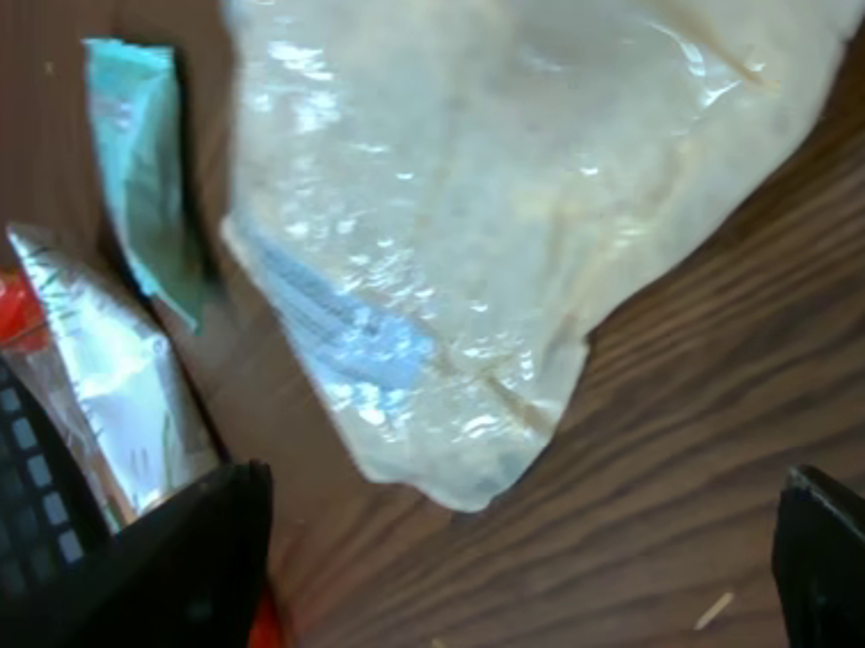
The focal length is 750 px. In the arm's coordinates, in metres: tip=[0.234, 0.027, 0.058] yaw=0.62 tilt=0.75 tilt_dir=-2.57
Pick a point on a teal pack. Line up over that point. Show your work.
Teal pack: pixel (136, 111)
Going straight down, the gripper lands at: (774, 309)
Error right in the image ≈ -0.269 m
Error up in the image ≈ -0.002 m
Image right, in the arm's axes = (cos(yaw), sin(yaw)) = (cos(0.62), sin(0.62)) = (0.814, 0.581)
Image up, in the arm's axes = (-sin(yaw), cos(yaw)) = (-0.581, 0.814)
Move = error right × image right + error up × image up = -0.269 × (0.814, 0.581) + (-0.002) × (-0.581, 0.814) = (-0.218, -0.158) m
Goal = tip + move = (0.234, 0.027) + (-0.218, -0.158) = (0.016, -0.131) m
Distance to move = √((-0.218)² + (-0.158)²) = 0.269 m
Lined up before moving (within 0.02 m)? 0.269 ≥ 0.02, so no
